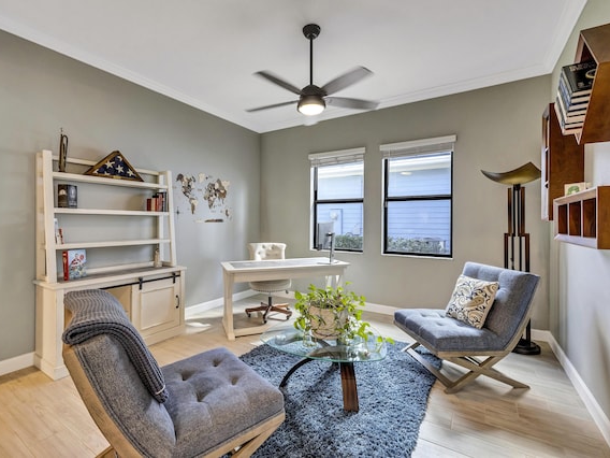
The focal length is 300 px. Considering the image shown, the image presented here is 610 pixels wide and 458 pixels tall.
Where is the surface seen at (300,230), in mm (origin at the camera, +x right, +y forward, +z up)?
(-86, 4770, -25)

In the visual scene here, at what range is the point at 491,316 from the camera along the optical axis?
7.64 ft

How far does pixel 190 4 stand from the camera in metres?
2.21

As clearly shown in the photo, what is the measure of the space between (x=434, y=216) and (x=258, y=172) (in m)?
2.85

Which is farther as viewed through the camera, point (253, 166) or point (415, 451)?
point (253, 166)

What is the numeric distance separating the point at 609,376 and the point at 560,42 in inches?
105

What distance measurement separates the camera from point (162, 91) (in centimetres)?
354

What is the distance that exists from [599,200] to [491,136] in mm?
2595

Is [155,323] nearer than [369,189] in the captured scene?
Yes

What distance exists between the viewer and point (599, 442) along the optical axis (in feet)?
5.78

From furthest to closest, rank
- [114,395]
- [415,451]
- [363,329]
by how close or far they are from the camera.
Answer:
[363,329] > [415,451] > [114,395]

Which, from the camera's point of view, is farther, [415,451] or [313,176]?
[313,176]

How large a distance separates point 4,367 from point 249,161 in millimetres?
3731

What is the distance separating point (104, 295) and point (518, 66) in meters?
4.10

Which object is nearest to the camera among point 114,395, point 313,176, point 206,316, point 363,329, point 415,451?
point 114,395

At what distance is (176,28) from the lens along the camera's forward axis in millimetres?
2481

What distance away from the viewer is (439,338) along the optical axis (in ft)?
7.05

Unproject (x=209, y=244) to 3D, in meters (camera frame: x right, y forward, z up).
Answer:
(-1.35, 4.25, -0.22)

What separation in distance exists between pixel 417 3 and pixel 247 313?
3.55 meters

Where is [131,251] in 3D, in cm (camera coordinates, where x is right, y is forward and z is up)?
(-191, 325, -24)

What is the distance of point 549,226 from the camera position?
124 inches

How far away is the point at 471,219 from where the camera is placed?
3549mm

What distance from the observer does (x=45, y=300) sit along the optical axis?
2419mm
